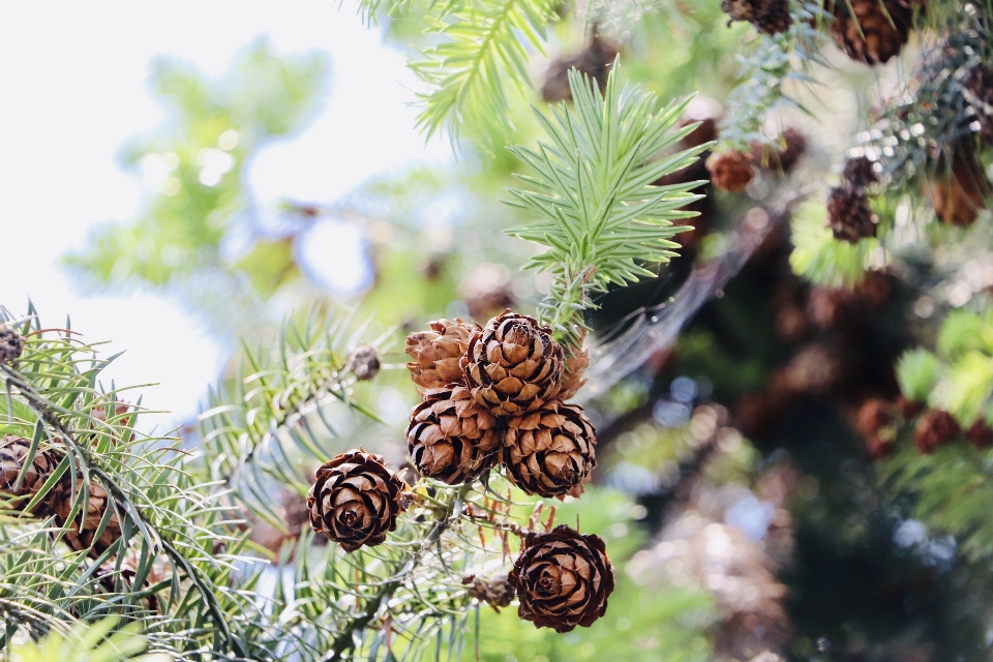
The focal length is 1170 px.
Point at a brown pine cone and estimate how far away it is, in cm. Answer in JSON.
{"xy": [563, 579], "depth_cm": 35.3}
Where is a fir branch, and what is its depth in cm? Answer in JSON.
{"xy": [601, 194], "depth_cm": 36.9}
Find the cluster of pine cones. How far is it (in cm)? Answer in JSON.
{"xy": [499, 405], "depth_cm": 35.2}
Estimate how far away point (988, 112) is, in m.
0.461
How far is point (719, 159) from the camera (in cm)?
47.5
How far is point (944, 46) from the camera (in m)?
0.474
